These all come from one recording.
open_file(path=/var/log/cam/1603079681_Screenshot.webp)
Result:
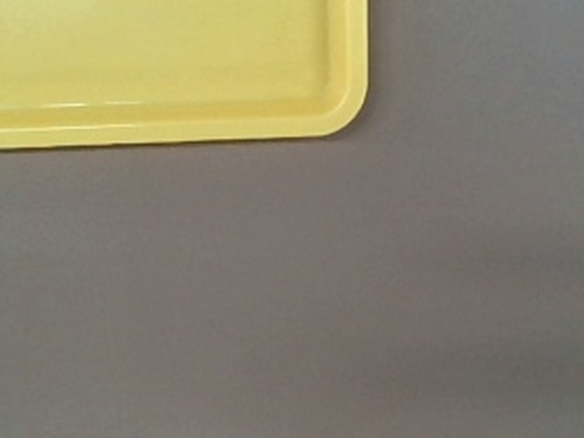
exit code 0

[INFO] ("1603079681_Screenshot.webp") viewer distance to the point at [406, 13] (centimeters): 57.7
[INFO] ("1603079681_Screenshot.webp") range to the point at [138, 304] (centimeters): 62.3
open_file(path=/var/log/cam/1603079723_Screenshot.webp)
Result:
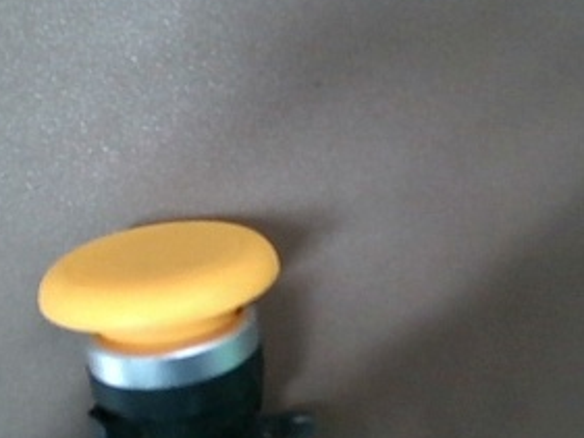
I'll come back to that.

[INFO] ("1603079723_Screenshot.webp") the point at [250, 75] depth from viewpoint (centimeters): 14.3
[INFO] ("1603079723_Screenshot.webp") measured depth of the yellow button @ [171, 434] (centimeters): 12.7
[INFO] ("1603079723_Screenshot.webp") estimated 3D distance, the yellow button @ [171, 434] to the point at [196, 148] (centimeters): 5.1
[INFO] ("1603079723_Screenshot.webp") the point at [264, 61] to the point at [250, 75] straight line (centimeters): 0.4
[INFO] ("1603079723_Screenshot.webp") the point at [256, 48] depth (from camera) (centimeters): 14.2
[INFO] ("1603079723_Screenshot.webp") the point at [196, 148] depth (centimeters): 14.7
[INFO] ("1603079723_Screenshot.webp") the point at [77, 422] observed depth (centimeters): 16.3
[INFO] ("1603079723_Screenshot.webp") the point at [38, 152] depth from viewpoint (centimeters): 15.0
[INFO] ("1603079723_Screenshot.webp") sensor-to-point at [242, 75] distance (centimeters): 14.3
